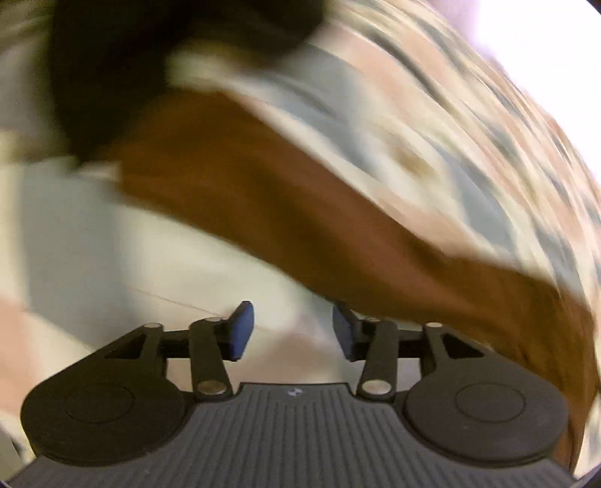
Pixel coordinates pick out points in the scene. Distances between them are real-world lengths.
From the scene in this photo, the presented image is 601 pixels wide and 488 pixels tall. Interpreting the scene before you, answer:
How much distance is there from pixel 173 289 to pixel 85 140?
0.141 meters

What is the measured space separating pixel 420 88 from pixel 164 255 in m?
0.505

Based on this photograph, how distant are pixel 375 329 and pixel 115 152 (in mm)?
223

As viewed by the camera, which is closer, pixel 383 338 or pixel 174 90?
pixel 383 338

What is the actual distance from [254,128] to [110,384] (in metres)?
0.225

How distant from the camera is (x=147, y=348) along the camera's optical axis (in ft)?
0.245

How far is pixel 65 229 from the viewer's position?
16.4 cm

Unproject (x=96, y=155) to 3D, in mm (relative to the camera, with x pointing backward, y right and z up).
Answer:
(-177, -161, 68)

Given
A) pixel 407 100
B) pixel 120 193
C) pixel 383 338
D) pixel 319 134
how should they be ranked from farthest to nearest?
pixel 407 100 → pixel 319 134 → pixel 120 193 → pixel 383 338

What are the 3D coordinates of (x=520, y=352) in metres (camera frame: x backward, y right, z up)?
(-0.261, 0.302, -0.153)

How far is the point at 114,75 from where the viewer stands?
0.158 metres

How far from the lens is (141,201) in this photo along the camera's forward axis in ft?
0.616

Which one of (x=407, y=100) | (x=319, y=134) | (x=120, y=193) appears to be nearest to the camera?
(x=120, y=193)

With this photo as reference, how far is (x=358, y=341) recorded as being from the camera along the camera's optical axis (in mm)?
93

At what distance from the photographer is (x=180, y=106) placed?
206 mm

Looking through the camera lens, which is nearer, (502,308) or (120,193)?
(120,193)

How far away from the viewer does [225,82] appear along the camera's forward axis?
232mm

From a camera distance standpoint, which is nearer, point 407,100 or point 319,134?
point 319,134

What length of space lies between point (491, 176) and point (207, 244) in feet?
1.578

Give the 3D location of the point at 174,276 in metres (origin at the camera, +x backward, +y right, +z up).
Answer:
(-0.187, -0.087, -0.028)

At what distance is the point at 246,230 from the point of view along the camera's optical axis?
0.693ft

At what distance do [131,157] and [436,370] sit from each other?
23.6 cm

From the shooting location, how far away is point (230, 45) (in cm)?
21.3
